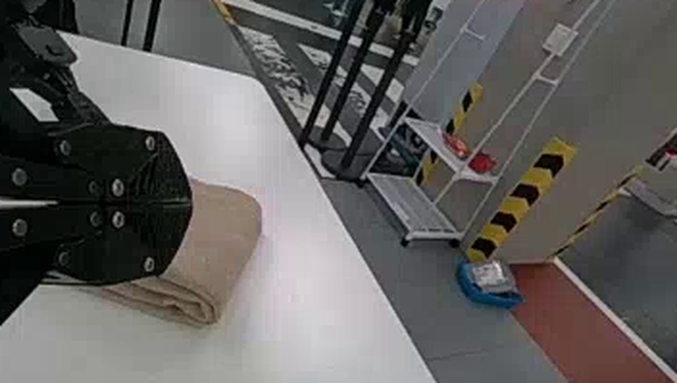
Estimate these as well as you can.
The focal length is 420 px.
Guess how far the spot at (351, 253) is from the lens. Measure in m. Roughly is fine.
0.6
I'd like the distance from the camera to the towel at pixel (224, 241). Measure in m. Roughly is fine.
0.4
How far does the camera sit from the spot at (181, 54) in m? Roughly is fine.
3.2
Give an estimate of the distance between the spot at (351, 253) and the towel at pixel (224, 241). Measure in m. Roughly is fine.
0.2
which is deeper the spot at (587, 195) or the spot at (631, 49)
spot at (587, 195)
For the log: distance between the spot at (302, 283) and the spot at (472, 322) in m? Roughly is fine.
1.6
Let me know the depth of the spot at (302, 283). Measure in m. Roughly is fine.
0.5
